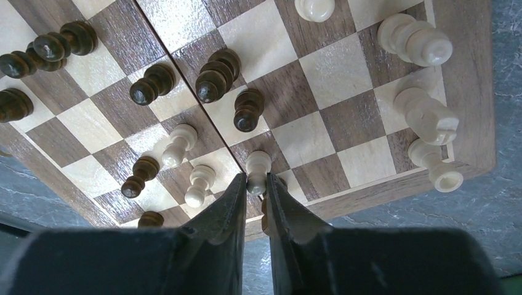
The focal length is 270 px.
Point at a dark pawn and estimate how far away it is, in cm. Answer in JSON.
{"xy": [152, 86], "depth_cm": 12.4}
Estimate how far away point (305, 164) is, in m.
0.167
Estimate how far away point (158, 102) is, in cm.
15.1
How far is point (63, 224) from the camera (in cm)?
25.7
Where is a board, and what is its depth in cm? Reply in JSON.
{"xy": [332, 133], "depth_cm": 15.4}
